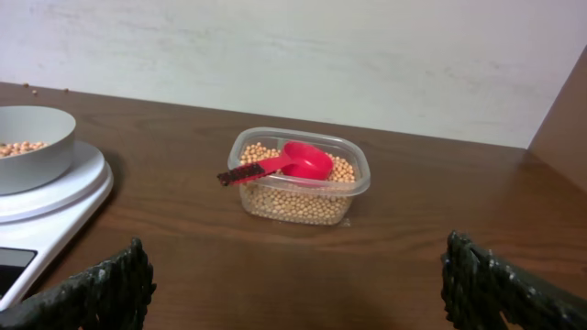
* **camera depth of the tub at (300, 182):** 12 inches.
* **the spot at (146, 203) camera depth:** 14 inches.
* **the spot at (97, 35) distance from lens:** 21 inches.
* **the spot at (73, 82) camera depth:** 22 inches.
